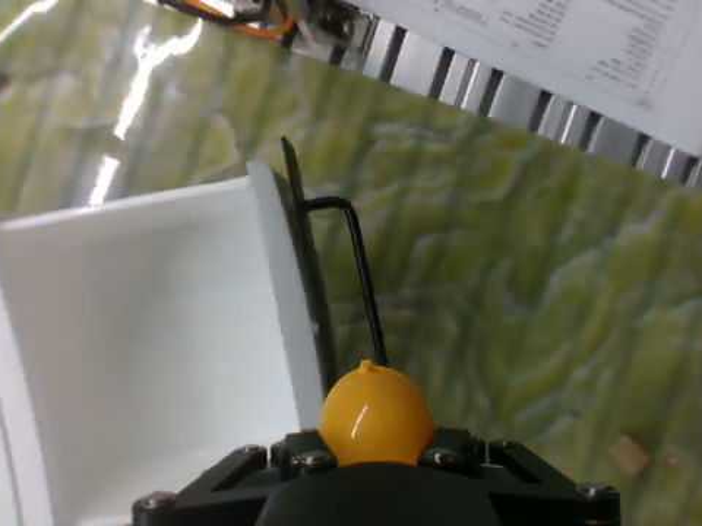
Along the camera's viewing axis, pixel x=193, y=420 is 0.403 meters out.
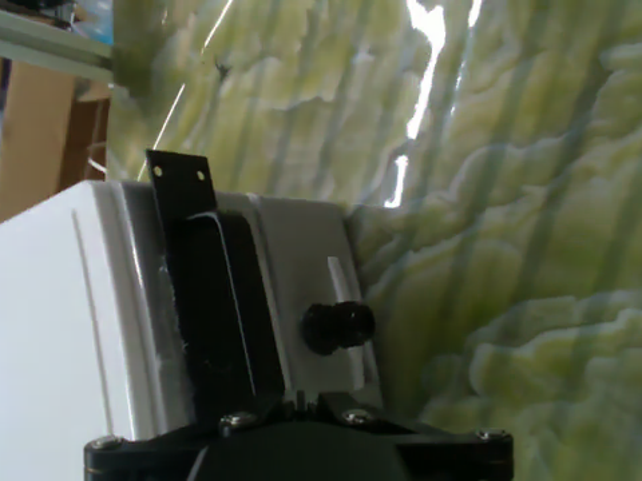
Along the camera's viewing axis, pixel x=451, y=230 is 0.379 meters out.
